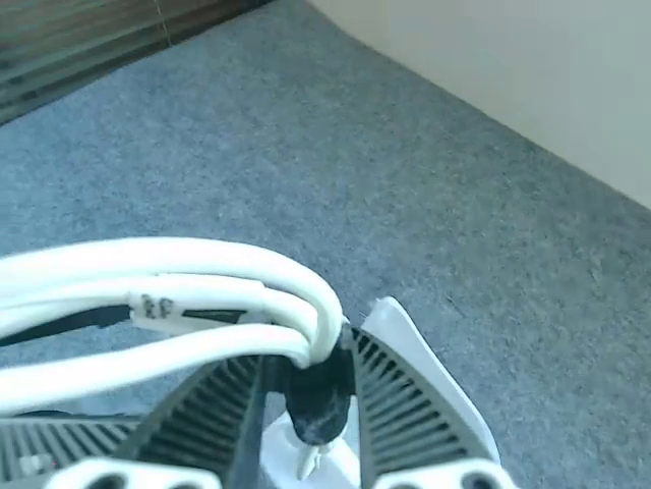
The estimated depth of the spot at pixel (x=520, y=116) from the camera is 51.0 cm.
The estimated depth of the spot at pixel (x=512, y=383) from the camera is 36.6 cm.
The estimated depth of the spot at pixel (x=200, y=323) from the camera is 9.1 cm.
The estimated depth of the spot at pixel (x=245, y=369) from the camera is 10.6 cm.
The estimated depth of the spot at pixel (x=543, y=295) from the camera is 40.5 cm.
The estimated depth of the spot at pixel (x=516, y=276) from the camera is 41.5 cm.
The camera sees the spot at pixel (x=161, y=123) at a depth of 52.8 cm.
